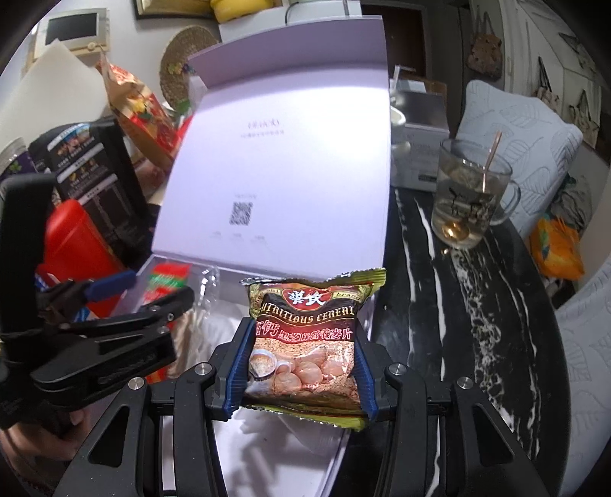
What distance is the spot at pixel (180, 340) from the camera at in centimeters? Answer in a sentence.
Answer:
The spot at pixel (180, 340) sits about 15.6 centimetres away.
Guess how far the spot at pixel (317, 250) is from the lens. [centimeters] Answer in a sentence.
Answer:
That's 16.1 centimetres.
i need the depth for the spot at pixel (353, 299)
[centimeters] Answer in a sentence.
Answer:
I'd say 11.3 centimetres.
